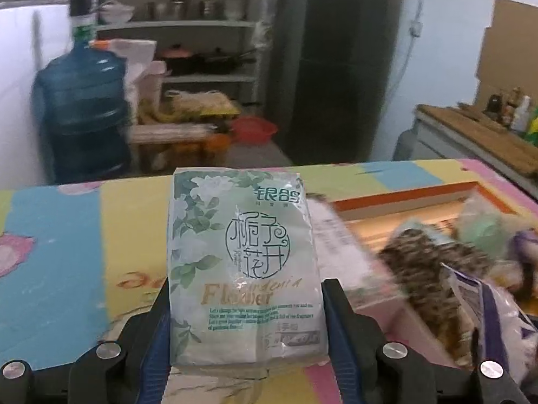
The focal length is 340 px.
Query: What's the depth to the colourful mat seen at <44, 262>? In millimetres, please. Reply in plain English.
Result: The estimated depth of the colourful mat seen at <44, 262> from the camera is 278 mm.
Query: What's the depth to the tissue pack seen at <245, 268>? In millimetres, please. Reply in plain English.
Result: The estimated depth of the tissue pack seen at <245, 268> from the camera is 108 mm.
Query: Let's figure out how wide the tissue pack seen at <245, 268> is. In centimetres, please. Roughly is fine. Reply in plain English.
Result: A gripper closing on the tissue pack seen at <245, 268> needs an opening of about 5 cm.
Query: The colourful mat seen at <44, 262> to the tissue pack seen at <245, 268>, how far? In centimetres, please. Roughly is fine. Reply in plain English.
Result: The distance of the colourful mat seen at <44, 262> from the tissue pack seen at <245, 268> is about 27 cm.
